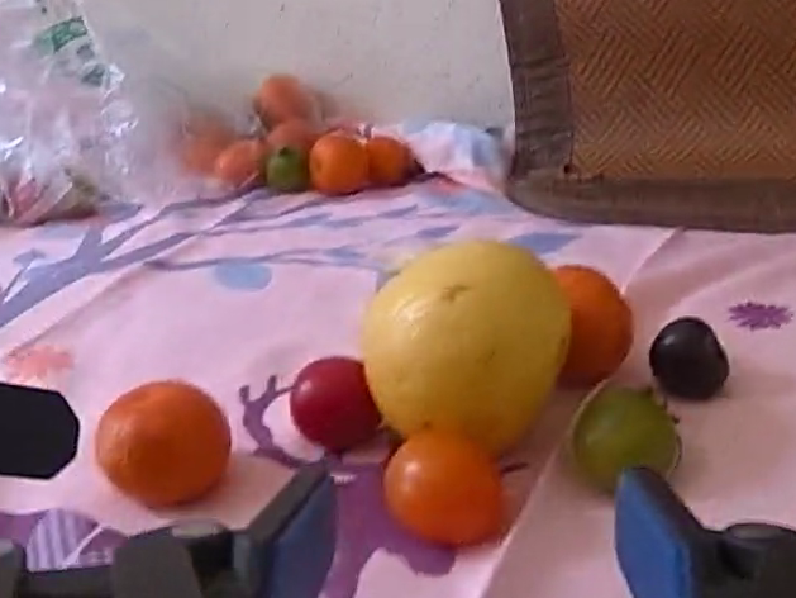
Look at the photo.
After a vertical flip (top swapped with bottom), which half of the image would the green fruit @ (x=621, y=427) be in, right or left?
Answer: right
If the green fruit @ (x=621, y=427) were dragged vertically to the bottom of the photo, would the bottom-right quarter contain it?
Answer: yes
